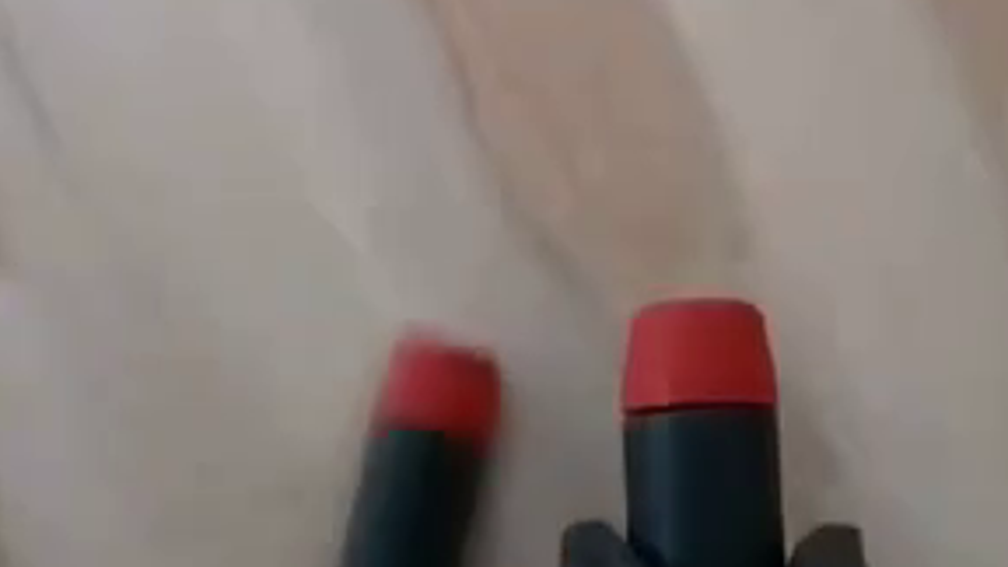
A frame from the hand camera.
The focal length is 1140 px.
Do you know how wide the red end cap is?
13 millimetres or so.

